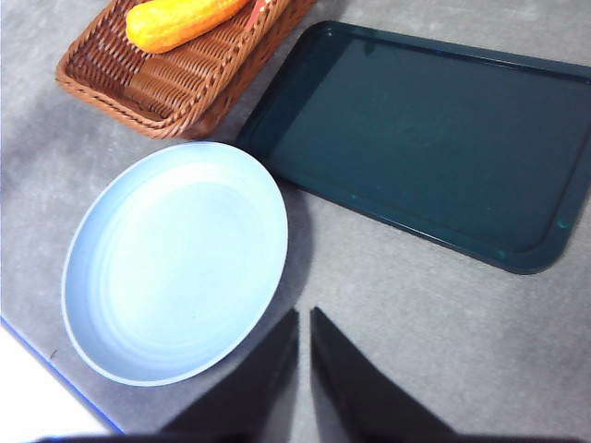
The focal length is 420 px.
the black tray @ (454, 143) distance from fingertips (cm) ... 23.2
the corn @ (161, 25) distance from fingertips (cm) ... 38.4
the brown wicker basket @ (177, 92) distance from fingertips (cm) ... 35.9
